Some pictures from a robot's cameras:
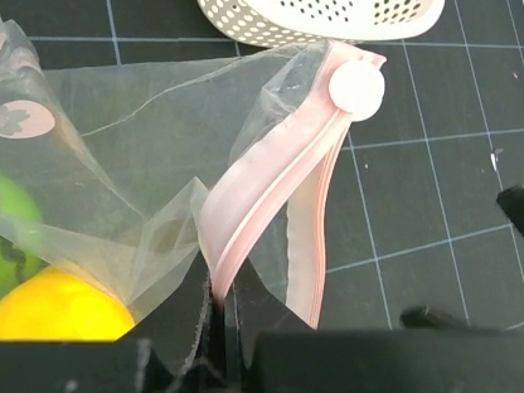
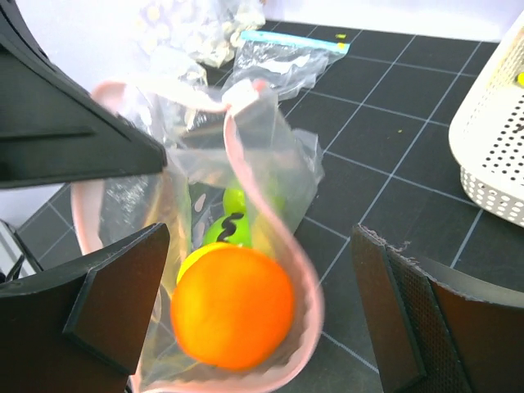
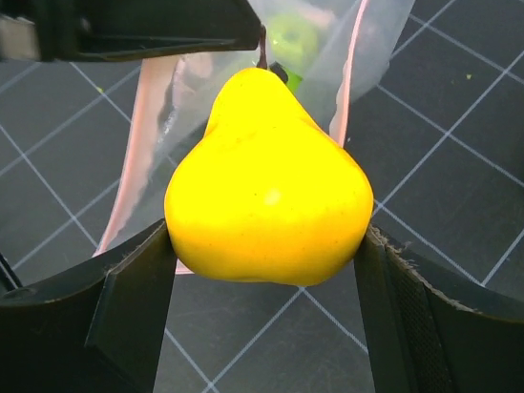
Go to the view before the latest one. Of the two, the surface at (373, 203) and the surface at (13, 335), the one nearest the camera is the surface at (13, 335).
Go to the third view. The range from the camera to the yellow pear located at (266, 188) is 11.1 cm.
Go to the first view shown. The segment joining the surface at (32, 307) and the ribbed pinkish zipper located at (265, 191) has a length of 14.7 cm.
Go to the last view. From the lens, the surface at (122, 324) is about 9.4 cm away.
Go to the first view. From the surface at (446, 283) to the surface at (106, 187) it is 35.4 cm.
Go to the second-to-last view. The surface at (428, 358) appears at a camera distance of 8.1 cm.
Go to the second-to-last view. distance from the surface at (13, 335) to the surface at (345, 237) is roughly 36.4 cm
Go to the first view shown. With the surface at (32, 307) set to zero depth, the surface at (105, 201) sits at 13.4 cm.
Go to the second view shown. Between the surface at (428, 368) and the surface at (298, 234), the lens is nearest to the surface at (428, 368).
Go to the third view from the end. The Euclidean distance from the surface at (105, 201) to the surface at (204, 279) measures 24.6 cm.
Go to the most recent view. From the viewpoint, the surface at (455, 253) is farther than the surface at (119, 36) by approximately 20.8 cm.
